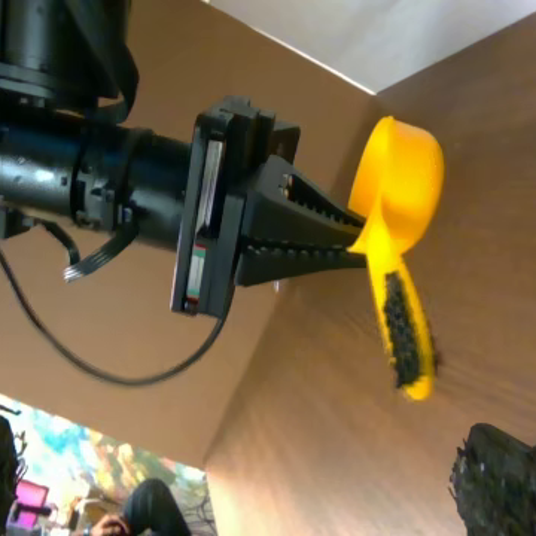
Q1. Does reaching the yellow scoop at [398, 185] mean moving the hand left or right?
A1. Right

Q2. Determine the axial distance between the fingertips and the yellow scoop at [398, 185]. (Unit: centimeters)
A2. 12.1 cm

